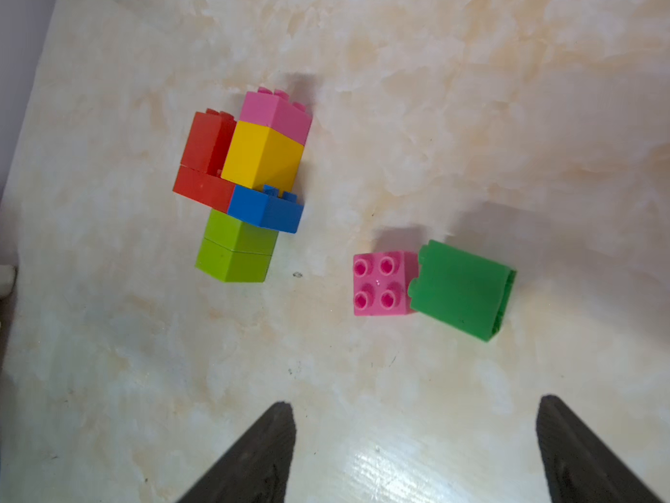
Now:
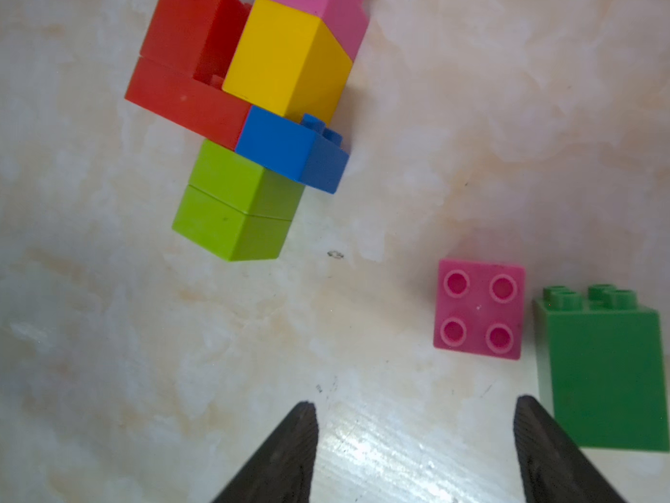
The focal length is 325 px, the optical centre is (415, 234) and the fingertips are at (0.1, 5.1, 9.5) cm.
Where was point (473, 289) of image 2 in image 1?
[370, 270]
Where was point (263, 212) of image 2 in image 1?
[246, 250]
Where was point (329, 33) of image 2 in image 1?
[278, 134]
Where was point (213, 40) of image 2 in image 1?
[217, 149]
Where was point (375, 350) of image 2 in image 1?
[323, 339]
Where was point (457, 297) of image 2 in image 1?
[361, 277]
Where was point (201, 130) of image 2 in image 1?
[210, 203]
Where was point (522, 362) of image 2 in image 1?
[405, 318]
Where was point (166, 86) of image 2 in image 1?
[193, 180]
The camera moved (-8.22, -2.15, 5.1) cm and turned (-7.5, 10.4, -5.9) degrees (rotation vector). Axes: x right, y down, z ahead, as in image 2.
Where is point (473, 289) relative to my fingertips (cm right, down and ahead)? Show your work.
Same point in image 1: (370, 270)
Lens distortion: small
Without the rotation = (370, 270) rotated by (7.5, -10.4, 5.9) degrees = (307, 220)
Disparity in x = 307 - 473 = -166 px
Pixels from centre = 307 - 415 = -108 px
Depth = (focal length * move right - pixels from centre * move ahead) / disparity = (325 * (-8.22) - (-108) * 5.1) / (-166) = (-2671.5 - (-550.8)) / (-166) = -2120.7 / (-166) = 12.8 cm
Right of the camera ~ 2.3 cm
Down from the camera ~ 2.0 cm
Offset = (right, down, depth) - fingertips = (2.3, 2.0, 12.8) - (0.1, 5.1, 9.5) = (2.2, -3.1, 3.3) cm
Would the fingertips close on that exact spot? no
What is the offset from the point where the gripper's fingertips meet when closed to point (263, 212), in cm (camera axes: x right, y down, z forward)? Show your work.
Same point in image 1: (246, 250)
Lens distortion: small
Without the rotation = (246, 250) rotated by (7.5, -10.4, 5.9) degrees = (162, 184)
Disparity in x = 162 - 263 = -101 px
Pixels from centre = 162 - 415 = -253 px
Depth = (focal length * move right - pixels from centre * move ahead) / disparity = (325 * (-8.22) - (-253) * 5.1) / (-101) = (-2671.5 - (-1290.3)) / (-101) = -1381.2 / (-101) = 13.7 cm
Right of the camera = (x - centre x) * depth / focal length = (263 - 415) * 13.7 / 325 = -6.4 cm
Down from the camera = (y - centre y) * depth / focal length = (212 - 234) * 13.7 / 325 = -0.9 cm
Offset = (right, down, depth) - fingertips = (-6.4, -0.9, 13.7) - (0.1, 5.1, 9.5) = (-6.5, -6.0, 4.2) cm
Would the fingertips close on that exact spot? no
